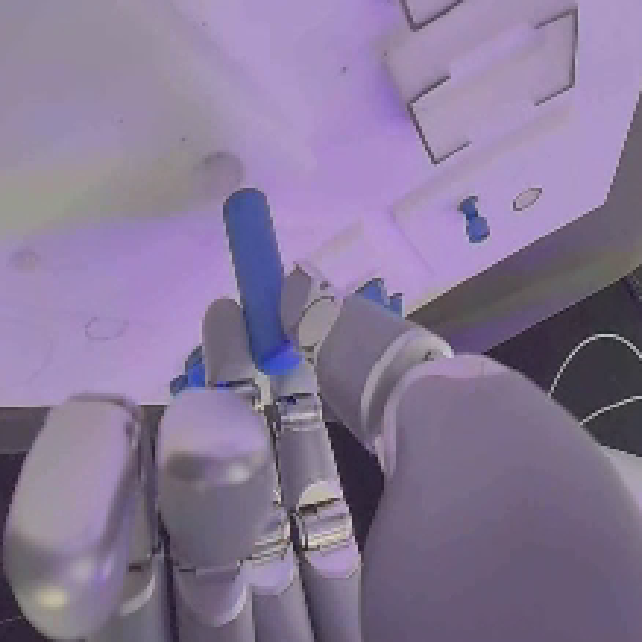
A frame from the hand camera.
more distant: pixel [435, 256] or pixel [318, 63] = pixel [435, 256]
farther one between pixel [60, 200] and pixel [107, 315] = pixel [107, 315]
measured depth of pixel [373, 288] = 26.1 centimetres
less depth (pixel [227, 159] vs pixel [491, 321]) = pixel [227, 159]
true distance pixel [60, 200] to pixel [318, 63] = 9.6 centimetres
